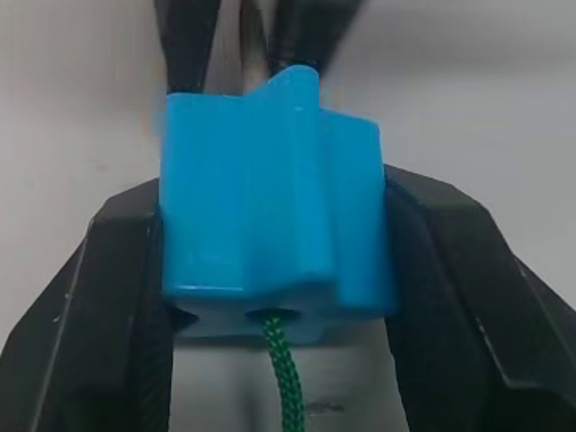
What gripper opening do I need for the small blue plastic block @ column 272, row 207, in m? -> 0.029 m
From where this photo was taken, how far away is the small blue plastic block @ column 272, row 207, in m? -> 0.078 m
